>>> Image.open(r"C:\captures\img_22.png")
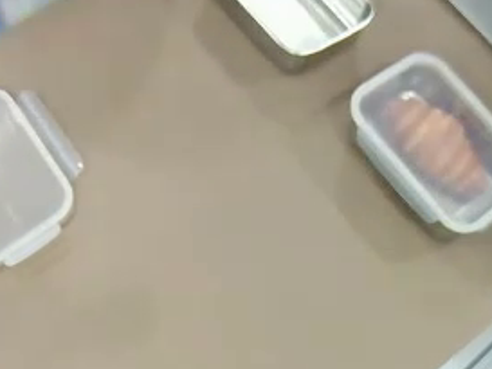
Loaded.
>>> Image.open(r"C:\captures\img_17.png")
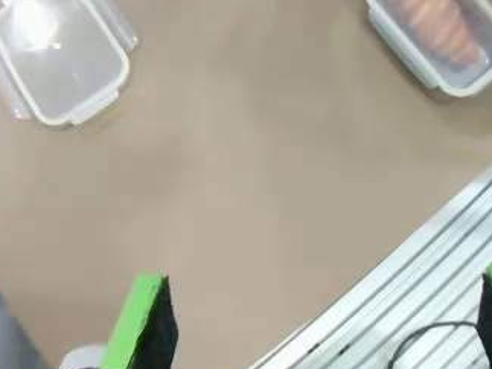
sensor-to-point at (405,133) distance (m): 0.645
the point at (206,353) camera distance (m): 0.595
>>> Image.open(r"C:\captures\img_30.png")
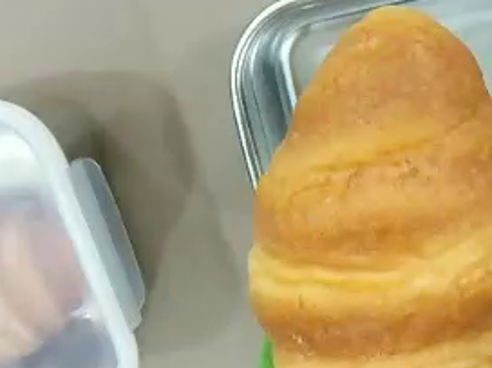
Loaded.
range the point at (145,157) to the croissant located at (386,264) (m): 0.200
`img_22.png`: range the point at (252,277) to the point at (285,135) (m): 0.162
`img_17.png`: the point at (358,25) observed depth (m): 0.669
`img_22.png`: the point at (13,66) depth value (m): 0.711
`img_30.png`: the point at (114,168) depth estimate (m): 0.288
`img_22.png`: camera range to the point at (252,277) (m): 0.637
